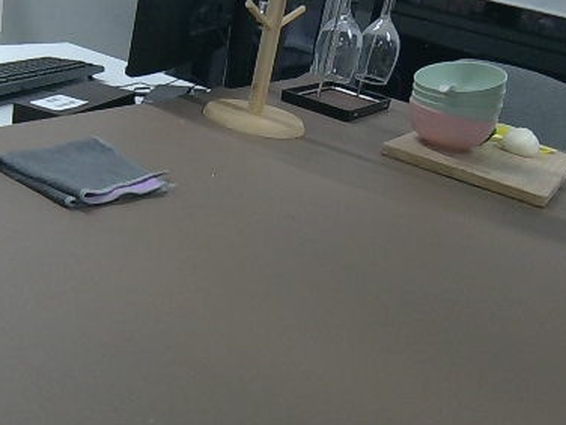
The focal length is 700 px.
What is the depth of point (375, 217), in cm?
75.8
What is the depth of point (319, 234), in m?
0.680
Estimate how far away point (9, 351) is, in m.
0.414
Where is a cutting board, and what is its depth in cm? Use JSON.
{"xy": [530, 180], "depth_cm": 98.0}
